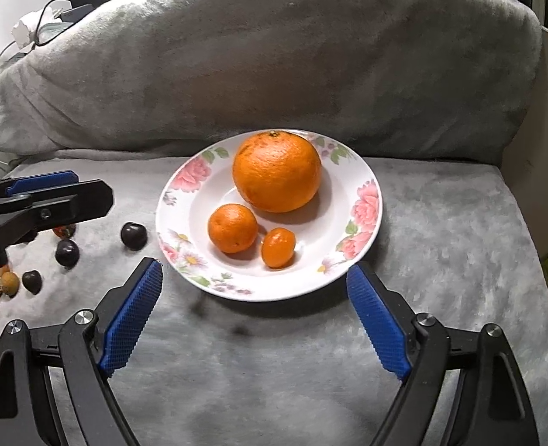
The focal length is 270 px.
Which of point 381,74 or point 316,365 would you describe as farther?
point 381,74

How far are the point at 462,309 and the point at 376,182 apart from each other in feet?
0.402

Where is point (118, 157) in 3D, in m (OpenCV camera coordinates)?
(-0.215, -0.086, 0.320)

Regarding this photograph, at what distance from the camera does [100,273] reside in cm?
20.5

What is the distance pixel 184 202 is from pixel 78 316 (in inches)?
6.51

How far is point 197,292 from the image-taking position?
19.2cm

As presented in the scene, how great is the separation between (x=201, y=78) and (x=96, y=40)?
5.30 inches

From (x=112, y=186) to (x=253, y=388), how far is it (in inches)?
10.63

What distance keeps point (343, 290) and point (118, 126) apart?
30.6 centimetres

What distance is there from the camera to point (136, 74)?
0.215 meters

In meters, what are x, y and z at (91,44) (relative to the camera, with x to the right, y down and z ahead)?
(-0.194, -0.186, 0.190)

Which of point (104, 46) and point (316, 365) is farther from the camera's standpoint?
point (104, 46)

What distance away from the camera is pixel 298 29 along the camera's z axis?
0.181 m

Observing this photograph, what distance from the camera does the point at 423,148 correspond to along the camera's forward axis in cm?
24.4

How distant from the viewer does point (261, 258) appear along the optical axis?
204 mm

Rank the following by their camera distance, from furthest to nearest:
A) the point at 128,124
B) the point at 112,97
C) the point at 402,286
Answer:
the point at 128,124, the point at 112,97, the point at 402,286

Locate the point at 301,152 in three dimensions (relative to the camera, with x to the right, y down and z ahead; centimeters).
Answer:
(2.1, -5.2, 19.5)

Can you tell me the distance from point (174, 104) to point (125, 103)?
6.5 centimetres

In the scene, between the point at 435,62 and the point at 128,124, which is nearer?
the point at 435,62

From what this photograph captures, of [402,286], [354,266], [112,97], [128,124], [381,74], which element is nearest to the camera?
[354,266]

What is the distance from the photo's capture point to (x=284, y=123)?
258 mm

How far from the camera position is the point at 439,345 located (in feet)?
0.210

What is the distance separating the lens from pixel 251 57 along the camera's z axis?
0.664ft
